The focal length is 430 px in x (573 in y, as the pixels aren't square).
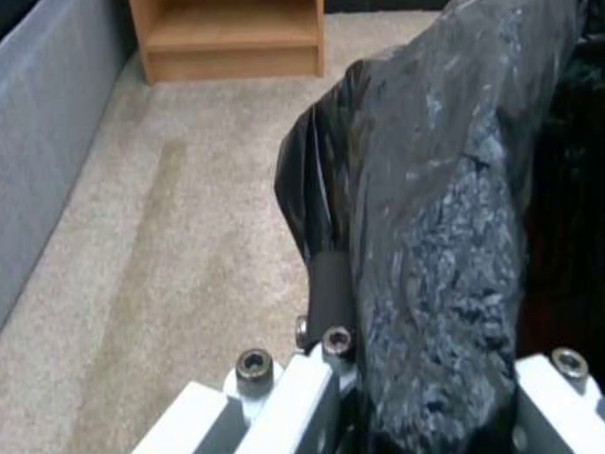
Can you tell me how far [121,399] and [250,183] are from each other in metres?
0.341

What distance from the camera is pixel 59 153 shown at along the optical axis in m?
0.710

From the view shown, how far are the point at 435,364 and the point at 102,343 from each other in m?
0.543

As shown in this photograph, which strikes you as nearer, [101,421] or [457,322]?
[457,322]

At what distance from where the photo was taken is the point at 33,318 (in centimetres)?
57.1

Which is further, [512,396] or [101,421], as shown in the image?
[101,421]

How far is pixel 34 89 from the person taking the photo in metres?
0.652

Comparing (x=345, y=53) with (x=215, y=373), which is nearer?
(x=215, y=373)

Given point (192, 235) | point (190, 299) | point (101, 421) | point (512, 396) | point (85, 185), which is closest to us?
point (512, 396)

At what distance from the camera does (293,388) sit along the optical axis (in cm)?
8.5

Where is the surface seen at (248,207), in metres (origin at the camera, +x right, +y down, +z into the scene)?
(-0.086, -0.024, 0.700)

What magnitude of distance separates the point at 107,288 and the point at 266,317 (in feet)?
0.732

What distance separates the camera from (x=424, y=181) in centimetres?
9.5

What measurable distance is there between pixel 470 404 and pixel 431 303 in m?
0.016

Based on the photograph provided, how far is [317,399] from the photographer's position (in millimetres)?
82

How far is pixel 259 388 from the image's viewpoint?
9.4 cm

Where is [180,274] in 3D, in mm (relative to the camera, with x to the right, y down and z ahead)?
(-169, 51, 610)

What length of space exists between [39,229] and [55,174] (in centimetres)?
8.1

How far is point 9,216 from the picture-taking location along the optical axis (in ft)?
1.911

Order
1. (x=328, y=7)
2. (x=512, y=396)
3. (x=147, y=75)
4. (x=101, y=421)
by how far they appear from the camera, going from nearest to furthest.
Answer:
(x=512, y=396)
(x=101, y=421)
(x=147, y=75)
(x=328, y=7)

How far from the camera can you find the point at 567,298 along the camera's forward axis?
0.198 metres

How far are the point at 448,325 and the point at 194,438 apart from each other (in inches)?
2.00

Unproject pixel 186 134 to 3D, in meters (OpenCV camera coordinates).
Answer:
(-0.223, -0.134, 0.848)
